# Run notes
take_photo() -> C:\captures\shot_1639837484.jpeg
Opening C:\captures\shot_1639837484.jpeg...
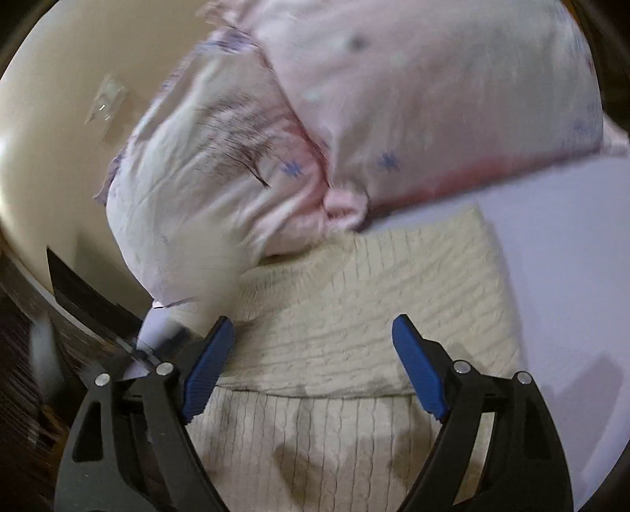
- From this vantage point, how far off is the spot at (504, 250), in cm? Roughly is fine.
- about 18 cm
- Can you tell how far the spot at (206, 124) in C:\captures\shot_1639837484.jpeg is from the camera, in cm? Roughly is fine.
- about 27 cm
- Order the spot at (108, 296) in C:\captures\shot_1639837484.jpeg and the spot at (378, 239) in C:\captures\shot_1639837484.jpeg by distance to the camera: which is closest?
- the spot at (378, 239) in C:\captures\shot_1639837484.jpeg
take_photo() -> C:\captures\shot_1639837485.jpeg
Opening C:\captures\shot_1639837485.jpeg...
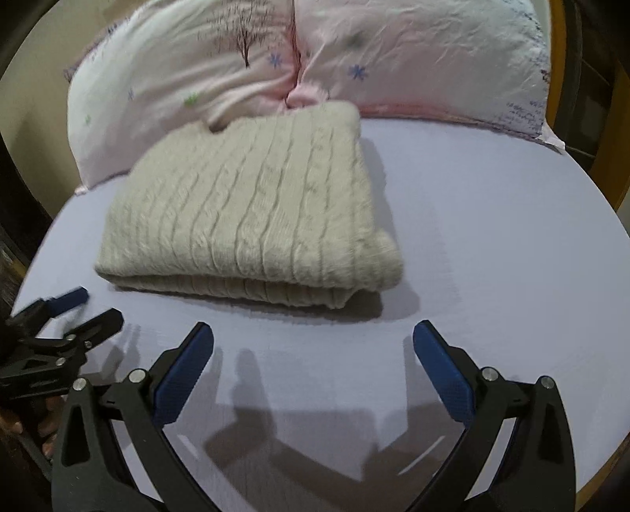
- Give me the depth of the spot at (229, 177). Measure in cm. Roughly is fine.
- about 17 cm
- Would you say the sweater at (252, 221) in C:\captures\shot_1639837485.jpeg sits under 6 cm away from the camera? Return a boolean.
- false
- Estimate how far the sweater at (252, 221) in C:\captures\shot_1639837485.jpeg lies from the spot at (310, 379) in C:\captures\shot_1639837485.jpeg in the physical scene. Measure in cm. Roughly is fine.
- about 10 cm
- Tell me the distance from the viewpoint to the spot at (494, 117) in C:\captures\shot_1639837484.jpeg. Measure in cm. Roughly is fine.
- about 16 cm
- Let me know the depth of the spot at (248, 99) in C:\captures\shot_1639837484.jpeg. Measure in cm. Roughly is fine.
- about 26 cm
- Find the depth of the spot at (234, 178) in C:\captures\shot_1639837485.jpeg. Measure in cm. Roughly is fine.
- about 17 cm
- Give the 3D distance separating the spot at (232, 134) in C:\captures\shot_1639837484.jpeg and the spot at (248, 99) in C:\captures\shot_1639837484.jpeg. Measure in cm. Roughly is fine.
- about 5 cm
